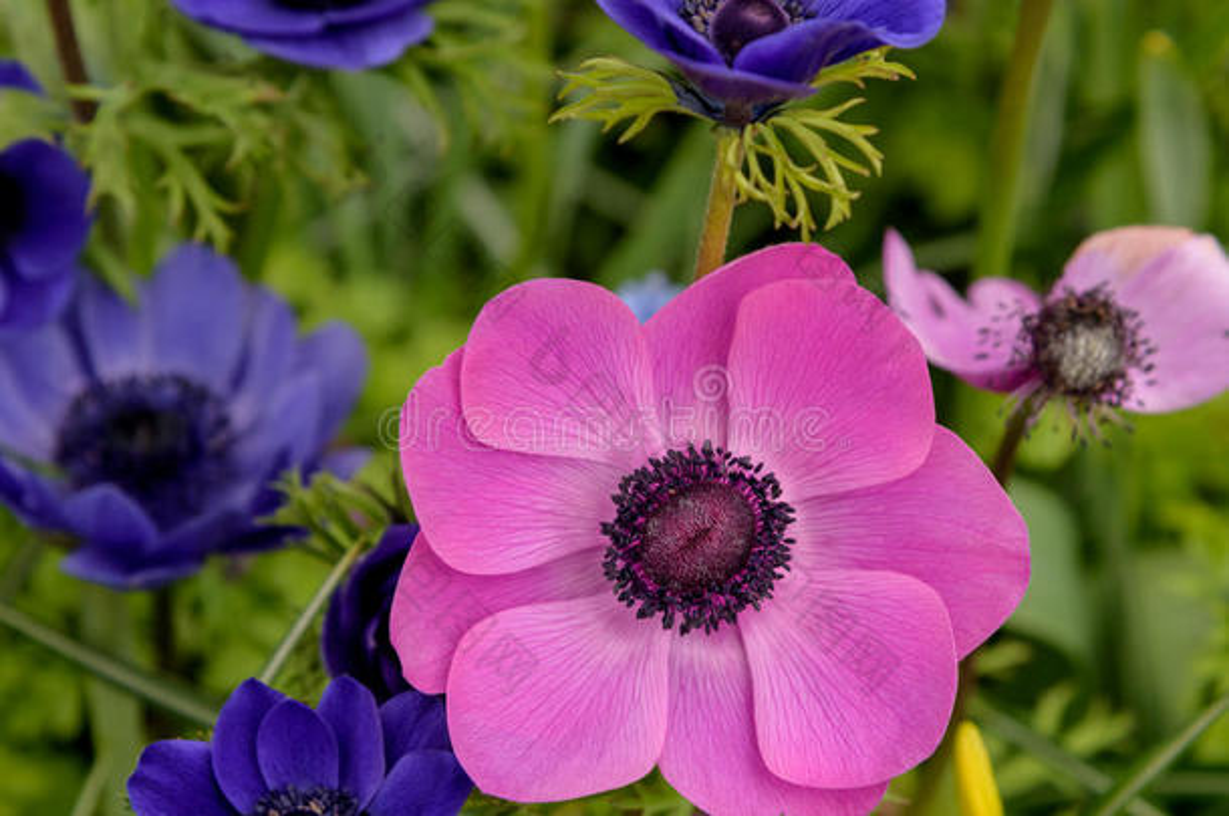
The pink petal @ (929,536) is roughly 1.1 inches across.
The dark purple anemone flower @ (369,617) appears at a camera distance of 10.1 inches.
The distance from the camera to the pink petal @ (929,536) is 9.6 inches.
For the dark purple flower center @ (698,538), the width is 1.0 inches.
